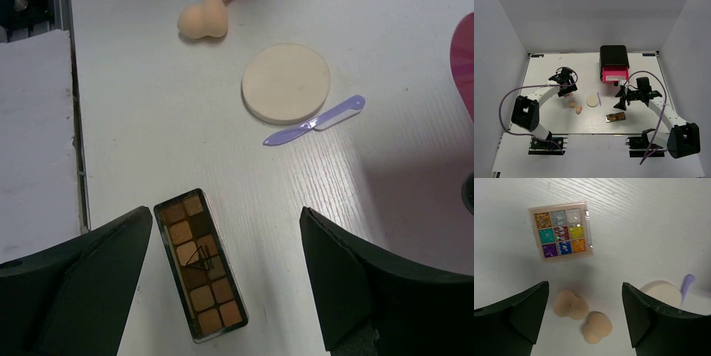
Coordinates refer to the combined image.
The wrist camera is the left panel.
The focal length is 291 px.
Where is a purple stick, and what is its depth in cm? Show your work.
Pixel: (314, 124)
Edge pixels: (269, 145), (365, 100)
Size in pixels = √((365 − 269)² + (145 − 100)²) = 106 px
Actual size ≈ 10.2 cm
Distance = focal length × actual size ÷ size in pixels = 291 × 10.2 ÷ 106 = 28.0 cm
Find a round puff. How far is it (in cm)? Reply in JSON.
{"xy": [286, 81], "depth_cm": 29.1}
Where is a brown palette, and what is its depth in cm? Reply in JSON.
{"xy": [199, 274], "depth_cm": 26.6}
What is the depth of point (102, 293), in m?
0.098
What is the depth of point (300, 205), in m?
0.272
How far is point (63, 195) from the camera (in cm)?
30.6
